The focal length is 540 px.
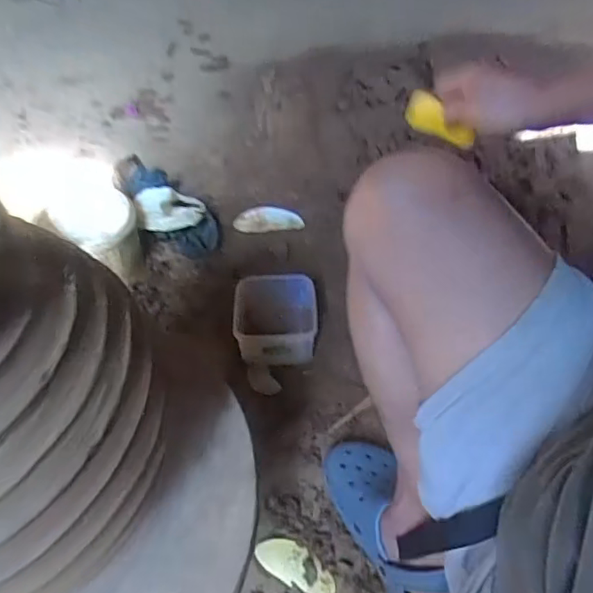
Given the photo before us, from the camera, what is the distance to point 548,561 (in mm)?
319

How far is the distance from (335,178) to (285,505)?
668 mm

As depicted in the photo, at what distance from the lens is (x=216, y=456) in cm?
52.8

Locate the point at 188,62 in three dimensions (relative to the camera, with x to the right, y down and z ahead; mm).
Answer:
(-302, -655, 1497)

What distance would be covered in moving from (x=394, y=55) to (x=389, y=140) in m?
0.310

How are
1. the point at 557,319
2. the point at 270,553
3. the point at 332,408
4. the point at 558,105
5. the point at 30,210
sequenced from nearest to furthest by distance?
the point at 557,319 → the point at 558,105 → the point at 270,553 → the point at 332,408 → the point at 30,210

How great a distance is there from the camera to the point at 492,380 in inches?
18.01

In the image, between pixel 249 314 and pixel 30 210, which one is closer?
pixel 249 314

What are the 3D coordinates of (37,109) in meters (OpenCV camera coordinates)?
(-0.662, -0.479, 1.359)

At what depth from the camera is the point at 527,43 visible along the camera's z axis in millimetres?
1556

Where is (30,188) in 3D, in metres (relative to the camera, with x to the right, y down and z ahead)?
(-0.692, -0.281, 1.386)

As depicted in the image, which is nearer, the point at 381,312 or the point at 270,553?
the point at 381,312

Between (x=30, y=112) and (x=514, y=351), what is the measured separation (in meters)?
1.336

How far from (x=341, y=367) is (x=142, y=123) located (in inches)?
32.24

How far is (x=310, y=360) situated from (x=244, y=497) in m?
0.410

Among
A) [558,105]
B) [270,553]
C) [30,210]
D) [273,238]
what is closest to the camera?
[558,105]

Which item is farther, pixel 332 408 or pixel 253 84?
pixel 253 84

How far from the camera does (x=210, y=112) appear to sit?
143.0cm

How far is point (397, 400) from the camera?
52.0cm

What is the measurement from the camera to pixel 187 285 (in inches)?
39.09

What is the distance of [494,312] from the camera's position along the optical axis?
0.463 m

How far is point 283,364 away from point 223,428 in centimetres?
35.7

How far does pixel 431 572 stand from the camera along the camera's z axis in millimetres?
582
